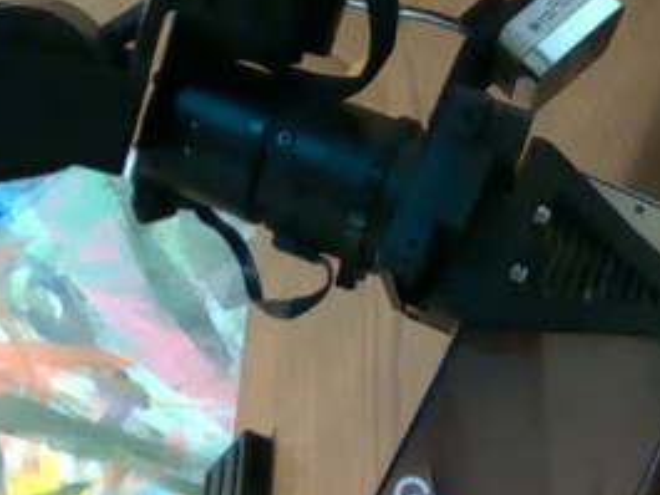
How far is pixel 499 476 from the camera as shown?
0.270 m

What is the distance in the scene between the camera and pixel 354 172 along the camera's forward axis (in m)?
0.276

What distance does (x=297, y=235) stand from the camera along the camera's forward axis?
0.287 meters

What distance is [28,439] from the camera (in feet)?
3.768

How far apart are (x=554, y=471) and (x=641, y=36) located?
23.2 centimetres

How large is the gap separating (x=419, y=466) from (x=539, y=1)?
167 millimetres

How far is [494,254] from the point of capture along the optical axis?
0.272 m

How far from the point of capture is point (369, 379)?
476 millimetres

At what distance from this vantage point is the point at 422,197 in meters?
0.255

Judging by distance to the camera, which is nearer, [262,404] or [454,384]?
[454,384]

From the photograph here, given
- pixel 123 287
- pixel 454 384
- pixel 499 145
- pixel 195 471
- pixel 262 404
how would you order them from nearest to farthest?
pixel 499 145 < pixel 454 384 < pixel 262 404 < pixel 123 287 < pixel 195 471

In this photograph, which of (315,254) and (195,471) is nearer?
(315,254)

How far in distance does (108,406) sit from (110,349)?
0.359 ft

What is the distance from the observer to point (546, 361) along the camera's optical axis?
0.912 ft

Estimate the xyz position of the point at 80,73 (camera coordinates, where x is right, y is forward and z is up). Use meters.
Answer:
(-0.087, 0.279, 0.061)

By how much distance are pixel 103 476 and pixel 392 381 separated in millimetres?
875

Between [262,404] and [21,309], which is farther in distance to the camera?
[21,309]

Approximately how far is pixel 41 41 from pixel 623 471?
0.792 feet

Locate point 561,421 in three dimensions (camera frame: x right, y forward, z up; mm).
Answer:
(77, 272, -58)

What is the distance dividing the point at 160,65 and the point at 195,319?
2.417 feet

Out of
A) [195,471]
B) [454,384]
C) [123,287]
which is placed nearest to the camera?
[454,384]

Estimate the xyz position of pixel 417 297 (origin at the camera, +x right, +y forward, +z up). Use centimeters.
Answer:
(3.0, 27.6, -1.7)

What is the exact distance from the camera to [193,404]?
1.099m
